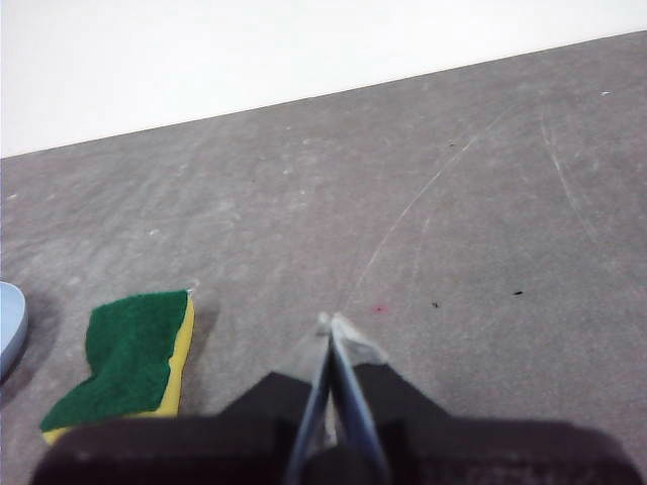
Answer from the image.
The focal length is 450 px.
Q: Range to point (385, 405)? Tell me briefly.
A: 8.3 cm, roughly.
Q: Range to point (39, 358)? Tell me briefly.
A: 33.9 cm, roughly.
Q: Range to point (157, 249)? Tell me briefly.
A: 43.8 cm, roughly.
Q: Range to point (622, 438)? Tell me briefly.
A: 20.6 cm, roughly.
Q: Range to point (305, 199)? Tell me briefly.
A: 46.0 cm, roughly.
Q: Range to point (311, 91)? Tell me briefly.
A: 75.2 cm, roughly.
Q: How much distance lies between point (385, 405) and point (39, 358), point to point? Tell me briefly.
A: 34.6 cm
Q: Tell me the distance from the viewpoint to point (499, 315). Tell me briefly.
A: Depth: 28.1 cm.
